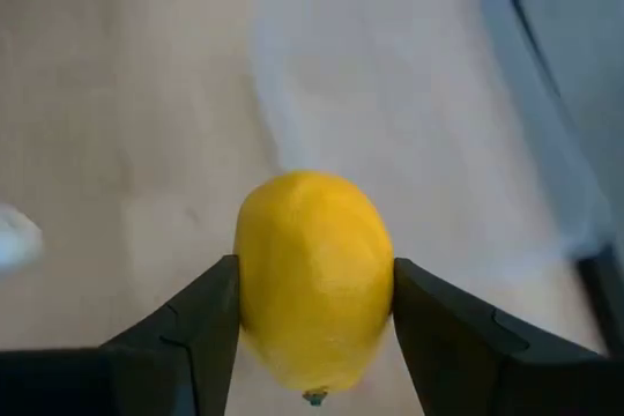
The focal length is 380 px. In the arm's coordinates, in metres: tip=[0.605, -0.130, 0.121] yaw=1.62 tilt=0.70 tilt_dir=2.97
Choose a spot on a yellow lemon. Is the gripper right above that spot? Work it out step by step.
Yellow lemon: pixel (314, 277)
Spot straight below the gripper: (322, 274)
Error right in the picture ≈ -0.006 m
Error up in the picture ≈ -0.004 m
Picture right, in the arm's axes = (cos(yaw), sin(yaw)) = (cos(1.62), sin(1.62)) = (-0.049, 0.999)
Picture up, in the arm's axes = (-sin(yaw), cos(yaw)) = (-0.999, -0.049)
Move = error right · picture right + error up · picture up = -0.006 · (-0.049, 0.999) + (-0.004) · (-0.999, -0.049) = (0.004, -0.006) m
Target = tip + move = (0.605, -0.130) + (0.004, -0.006) = (0.609, -0.136) m
Length of the move = √(0.004² + (-0.006)²) = 0.007 m
Lined up (within 0.02 m)? 0.007 < 0.02, so yes
